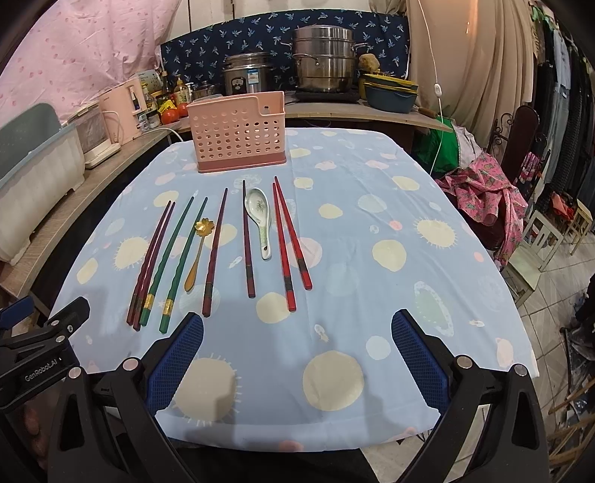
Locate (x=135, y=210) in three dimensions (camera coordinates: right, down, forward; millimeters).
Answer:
(-308, -62, 363)

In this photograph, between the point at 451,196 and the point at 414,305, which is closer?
the point at 414,305

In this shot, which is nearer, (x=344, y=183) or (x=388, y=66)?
(x=344, y=183)

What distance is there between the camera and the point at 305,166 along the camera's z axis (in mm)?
440

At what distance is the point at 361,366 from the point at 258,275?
144 mm

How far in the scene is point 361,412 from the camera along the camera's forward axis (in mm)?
146

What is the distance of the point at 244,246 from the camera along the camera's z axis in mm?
287

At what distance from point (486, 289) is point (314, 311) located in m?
0.229

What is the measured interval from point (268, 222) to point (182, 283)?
137 mm

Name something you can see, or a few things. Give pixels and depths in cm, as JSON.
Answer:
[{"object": "white ceramic spoon", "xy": [261, 219], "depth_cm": 32.5}, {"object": "pink perforated utensil holder", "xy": [239, 134], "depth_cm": 40.2}, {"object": "gold spoon", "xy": [197, 252], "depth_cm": 28.2}]

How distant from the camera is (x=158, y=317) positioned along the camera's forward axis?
0.213 meters

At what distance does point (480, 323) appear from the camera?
7.52 inches

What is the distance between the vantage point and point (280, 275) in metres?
0.254

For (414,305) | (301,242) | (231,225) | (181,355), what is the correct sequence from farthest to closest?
(231,225)
(301,242)
(414,305)
(181,355)

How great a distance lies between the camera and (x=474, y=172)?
2.598ft

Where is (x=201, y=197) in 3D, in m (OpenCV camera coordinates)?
(-0.166, -0.078, 0.377)

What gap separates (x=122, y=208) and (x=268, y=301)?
1.252 feet

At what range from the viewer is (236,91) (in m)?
0.899
